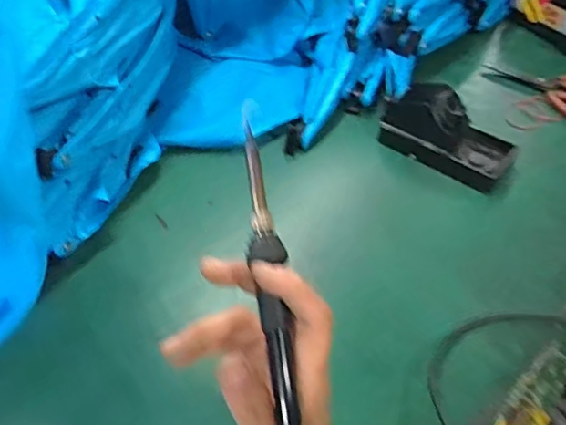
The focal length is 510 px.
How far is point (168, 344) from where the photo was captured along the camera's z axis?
0.298m

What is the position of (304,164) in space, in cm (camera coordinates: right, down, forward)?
(2.5, -6.0, 65.4)

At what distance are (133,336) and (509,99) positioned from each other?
0.571m

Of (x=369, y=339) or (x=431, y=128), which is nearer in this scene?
(x=369, y=339)

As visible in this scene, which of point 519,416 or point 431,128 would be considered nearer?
point 519,416

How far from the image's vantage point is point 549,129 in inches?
26.49

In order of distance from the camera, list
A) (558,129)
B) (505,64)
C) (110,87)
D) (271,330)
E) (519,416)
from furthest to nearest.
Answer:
(505,64) > (558,129) > (110,87) > (519,416) > (271,330)

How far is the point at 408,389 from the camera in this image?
1.564 feet

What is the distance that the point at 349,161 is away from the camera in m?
0.660

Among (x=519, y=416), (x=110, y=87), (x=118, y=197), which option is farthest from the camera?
(x=118, y=197)

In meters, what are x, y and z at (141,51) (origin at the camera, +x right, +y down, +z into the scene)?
(-0.166, -0.186, 0.582)

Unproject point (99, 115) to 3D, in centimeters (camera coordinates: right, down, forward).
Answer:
(-19.9, -10.4, 53.7)

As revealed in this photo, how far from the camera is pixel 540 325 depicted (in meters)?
0.516

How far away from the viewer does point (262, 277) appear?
0.878 feet

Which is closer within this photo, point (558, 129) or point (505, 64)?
point (558, 129)

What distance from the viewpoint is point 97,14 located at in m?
0.496

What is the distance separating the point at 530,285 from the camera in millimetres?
548

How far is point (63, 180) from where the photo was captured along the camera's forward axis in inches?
21.33

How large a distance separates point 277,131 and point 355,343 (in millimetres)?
291

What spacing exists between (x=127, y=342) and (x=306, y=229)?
234 millimetres

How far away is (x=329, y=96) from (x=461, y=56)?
0.271 meters

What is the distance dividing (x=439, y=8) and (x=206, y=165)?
0.388 metres

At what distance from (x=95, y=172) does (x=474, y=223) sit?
0.438 m
